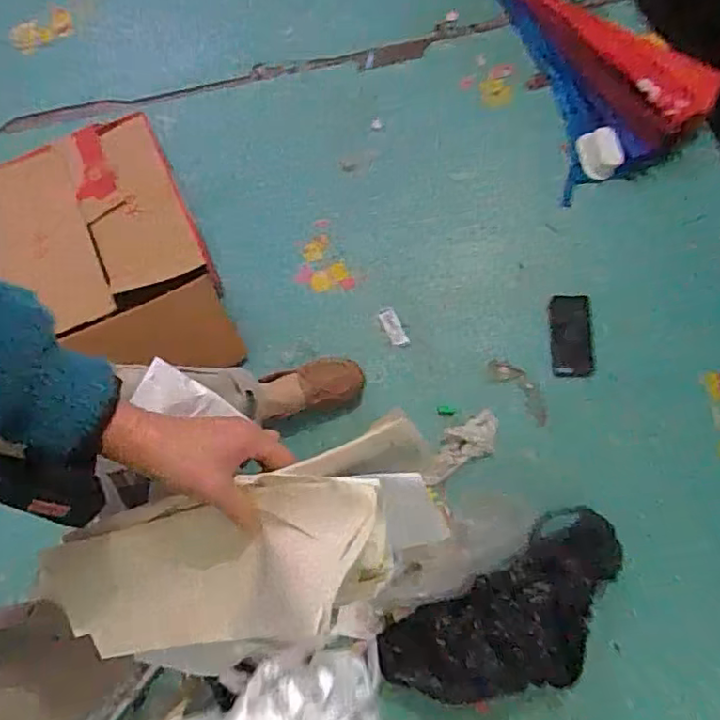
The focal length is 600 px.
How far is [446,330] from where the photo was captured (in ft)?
3.687

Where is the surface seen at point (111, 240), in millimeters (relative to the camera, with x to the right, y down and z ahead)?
(-470, -227, 1130)

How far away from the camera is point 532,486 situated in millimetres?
1016

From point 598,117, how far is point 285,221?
25.12 inches

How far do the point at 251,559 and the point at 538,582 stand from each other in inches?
24.30

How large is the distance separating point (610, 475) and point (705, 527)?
0.617 feet

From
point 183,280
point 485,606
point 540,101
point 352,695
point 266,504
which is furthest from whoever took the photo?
point 540,101

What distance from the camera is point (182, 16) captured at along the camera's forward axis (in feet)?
4.093

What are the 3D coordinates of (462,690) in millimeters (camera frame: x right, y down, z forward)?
(156, 500, 904)

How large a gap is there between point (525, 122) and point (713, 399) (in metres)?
0.619

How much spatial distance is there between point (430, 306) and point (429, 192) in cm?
23.9

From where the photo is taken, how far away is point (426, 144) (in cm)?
119.9

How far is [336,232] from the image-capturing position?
119.8 centimetres

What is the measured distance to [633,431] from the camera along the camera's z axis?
1.041 metres

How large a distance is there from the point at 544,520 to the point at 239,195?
86.0 centimetres

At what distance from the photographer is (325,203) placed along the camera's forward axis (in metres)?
1.217

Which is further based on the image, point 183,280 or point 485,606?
point 183,280

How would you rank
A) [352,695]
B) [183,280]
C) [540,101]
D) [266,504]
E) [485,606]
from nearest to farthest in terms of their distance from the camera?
1. [352,695]
2. [266,504]
3. [485,606]
4. [183,280]
5. [540,101]

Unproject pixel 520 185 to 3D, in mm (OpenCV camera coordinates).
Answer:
(311, -338, 1158)

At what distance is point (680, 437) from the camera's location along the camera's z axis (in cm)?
103.9

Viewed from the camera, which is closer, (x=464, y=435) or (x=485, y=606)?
(x=485, y=606)

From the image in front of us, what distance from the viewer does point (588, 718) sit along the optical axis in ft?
3.212
